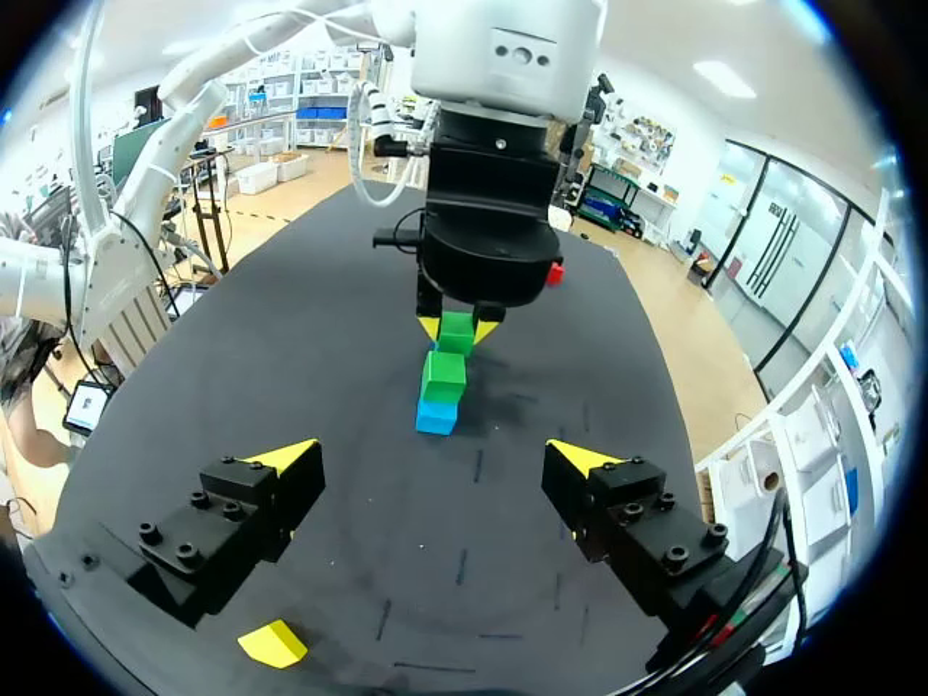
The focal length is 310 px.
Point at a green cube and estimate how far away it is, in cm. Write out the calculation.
Pixel: (445, 370)
Opposite edges: (442, 402), (447, 353)
Apparent size = sqrt((447 - 442)^2 + (402 - 353)^2) = 49 px
Physical size: about 3.9 cm
Depth = focal length * physical size / apparent size = 310 * 3.9 / 49 = 24.7 cm
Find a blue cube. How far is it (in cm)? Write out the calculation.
Pixel: (437, 419)
Opposite edges: (418, 415), (455, 420)
Apparent size = sqrt((455 - 418)^2 + (420 - 415)^2) = 37 px
Physical size: about 3.0 cm
Depth = focal length * physical size / apparent size = 310 * 3.0 / 37 = 25.1 cm
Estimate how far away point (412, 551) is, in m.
0.18
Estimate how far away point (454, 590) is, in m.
0.17
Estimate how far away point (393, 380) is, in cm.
29.2
